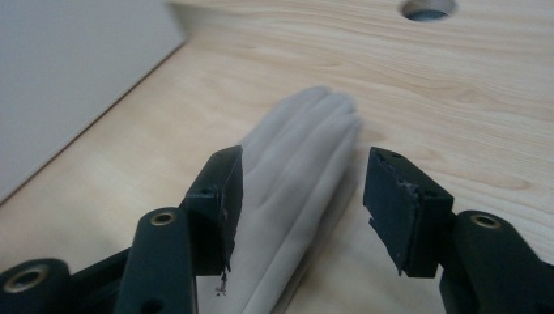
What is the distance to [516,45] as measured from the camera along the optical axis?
22.1 cm

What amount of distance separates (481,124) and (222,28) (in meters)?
0.288

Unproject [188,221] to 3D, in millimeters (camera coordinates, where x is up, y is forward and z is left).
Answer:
(-16, 72, 22)

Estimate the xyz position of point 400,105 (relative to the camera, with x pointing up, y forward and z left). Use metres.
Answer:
(0.039, 0.214, -0.094)

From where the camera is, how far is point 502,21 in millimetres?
240

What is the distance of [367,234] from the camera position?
0.167m

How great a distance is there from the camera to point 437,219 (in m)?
0.071

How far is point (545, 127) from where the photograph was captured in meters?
0.178

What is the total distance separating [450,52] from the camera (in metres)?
0.234

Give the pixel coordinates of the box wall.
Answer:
(71, 72)

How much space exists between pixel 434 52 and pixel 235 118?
0.177 m

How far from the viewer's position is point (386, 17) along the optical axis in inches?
11.06

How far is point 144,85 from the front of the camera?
311mm

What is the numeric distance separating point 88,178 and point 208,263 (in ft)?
0.740

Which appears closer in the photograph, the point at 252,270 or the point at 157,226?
the point at 157,226

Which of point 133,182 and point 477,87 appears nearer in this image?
point 477,87

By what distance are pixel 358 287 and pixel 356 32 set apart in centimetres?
23.3

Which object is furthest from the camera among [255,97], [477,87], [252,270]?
[255,97]
